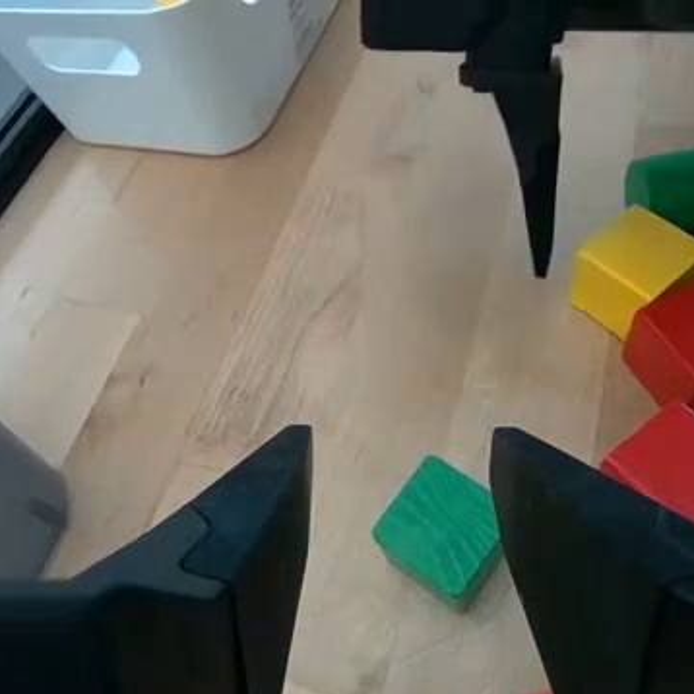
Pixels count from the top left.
width of the small green cube at (437, 530) in scene:
32 mm
